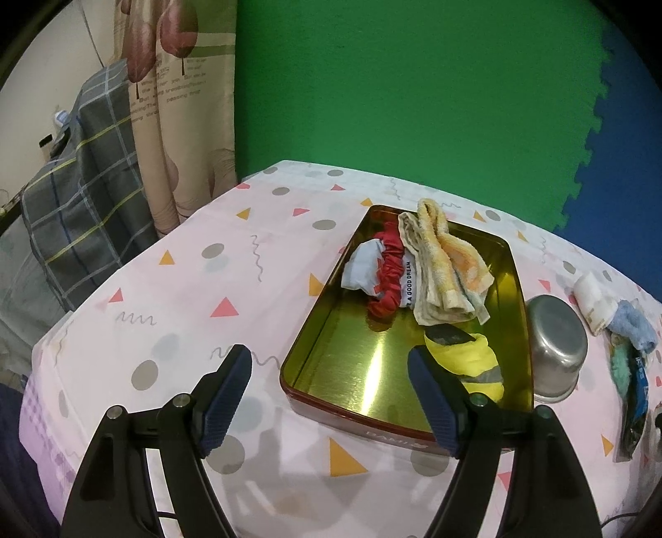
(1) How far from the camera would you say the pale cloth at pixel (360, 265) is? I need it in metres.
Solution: 0.241 m
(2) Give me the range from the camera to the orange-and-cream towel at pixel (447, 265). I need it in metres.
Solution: 0.207 m
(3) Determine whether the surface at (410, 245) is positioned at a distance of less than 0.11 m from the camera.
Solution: no
